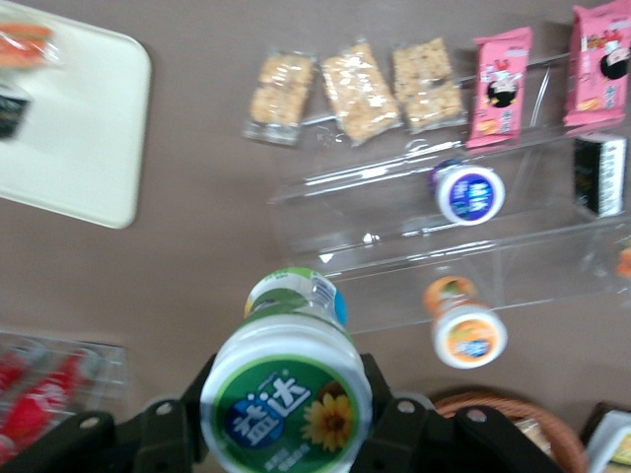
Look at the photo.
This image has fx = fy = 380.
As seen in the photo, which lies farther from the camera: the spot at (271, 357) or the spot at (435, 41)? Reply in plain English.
Of the spot at (271, 357) and the spot at (435, 41), the one sitting further away is the spot at (435, 41).
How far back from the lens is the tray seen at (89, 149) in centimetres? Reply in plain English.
The camera sees the tray seen at (89, 149) at a depth of 54.1 cm.
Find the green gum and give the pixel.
(286, 398)
